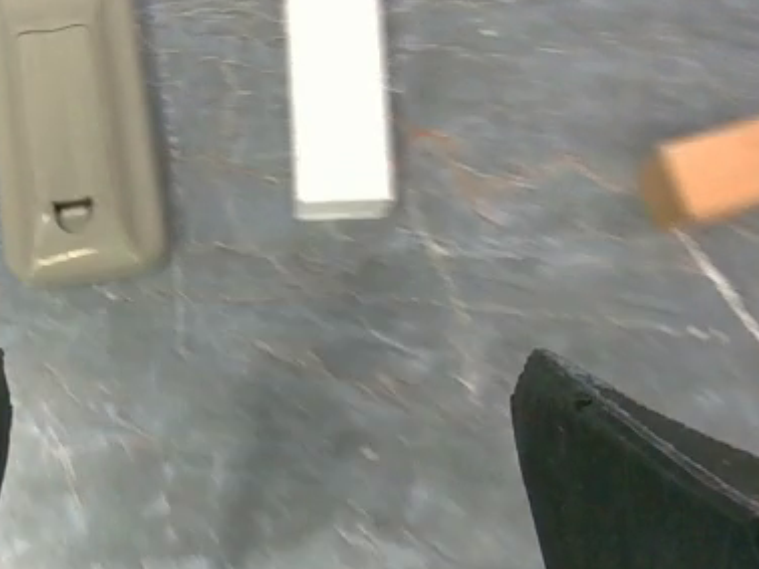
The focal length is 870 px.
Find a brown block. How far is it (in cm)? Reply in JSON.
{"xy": [751, 163], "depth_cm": 26.7}
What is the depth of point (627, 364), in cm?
27.9
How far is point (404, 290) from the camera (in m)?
0.282
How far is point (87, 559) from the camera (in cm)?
26.4
